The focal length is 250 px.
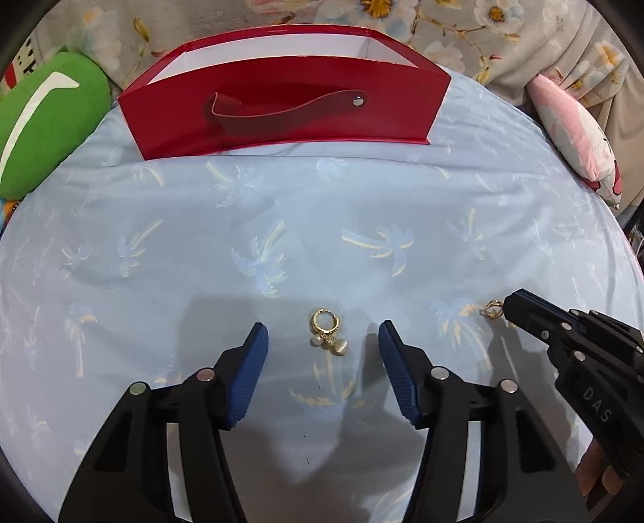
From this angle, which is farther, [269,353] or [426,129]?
[426,129]

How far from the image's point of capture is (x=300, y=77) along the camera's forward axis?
0.556ft

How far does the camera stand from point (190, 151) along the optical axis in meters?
0.212

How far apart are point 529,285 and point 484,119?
0.384 metres

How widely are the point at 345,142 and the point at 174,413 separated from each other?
0.832 ft

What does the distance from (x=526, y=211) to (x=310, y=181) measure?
9.41 inches

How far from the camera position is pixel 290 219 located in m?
0.168

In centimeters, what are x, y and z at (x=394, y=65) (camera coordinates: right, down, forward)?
(6.5, -17.7, 16.5)

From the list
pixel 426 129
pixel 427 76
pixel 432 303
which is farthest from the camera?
pixel 426 129

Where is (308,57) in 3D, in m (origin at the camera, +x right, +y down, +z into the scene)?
(-0.011, -0.168, 0.153)

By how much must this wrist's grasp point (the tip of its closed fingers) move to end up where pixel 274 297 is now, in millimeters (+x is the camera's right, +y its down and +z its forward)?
(-26, -14, 6)

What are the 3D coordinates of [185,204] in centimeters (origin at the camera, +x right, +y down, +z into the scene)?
(-10.7, -4.5, 17.1)

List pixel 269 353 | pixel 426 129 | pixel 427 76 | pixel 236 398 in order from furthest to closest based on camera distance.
pixel 426 129 → pixel 427 76 → pixel 269 353 → pixel 236 398

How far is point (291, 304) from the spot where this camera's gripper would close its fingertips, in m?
0.020

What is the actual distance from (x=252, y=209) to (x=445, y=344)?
0.156 metres

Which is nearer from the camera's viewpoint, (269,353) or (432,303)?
(269,353)

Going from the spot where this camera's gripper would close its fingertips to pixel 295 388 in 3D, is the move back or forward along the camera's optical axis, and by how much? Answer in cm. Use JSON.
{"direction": "back", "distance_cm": 2.0}

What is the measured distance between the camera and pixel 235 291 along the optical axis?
0.451 feet

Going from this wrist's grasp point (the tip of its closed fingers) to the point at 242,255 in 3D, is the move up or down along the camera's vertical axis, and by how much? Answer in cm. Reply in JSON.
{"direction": "up", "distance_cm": 3.8}

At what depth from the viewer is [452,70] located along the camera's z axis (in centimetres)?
42.3

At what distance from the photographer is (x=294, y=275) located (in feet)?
0.478

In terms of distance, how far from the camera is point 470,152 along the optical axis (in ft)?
0.842

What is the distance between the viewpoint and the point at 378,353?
123 millimetres

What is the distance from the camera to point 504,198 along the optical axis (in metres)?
0.210

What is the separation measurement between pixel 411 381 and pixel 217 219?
15.6 cm

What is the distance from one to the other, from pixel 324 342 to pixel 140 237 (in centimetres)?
15.6

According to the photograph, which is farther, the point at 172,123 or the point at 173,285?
the point at 172,123
